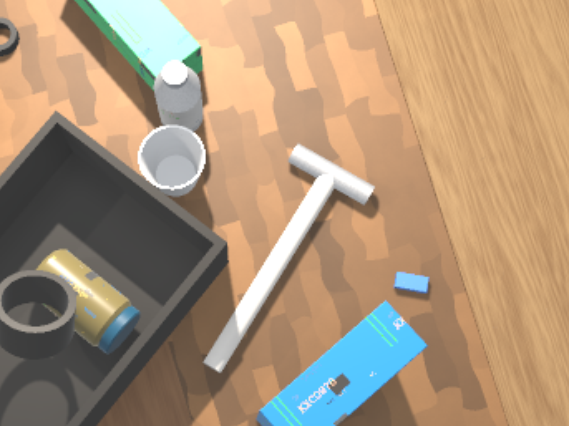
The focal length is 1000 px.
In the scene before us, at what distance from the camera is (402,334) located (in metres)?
1.015

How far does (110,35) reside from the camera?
4.228 ft

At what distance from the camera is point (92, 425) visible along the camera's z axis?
116.2 cm

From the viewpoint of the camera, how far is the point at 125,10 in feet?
4.089

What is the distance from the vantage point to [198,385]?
1.214m

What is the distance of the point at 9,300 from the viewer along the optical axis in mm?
1128

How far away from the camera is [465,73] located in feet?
7.303

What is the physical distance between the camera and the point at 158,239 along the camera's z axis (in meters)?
1.253

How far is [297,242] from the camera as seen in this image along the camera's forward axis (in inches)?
48.88
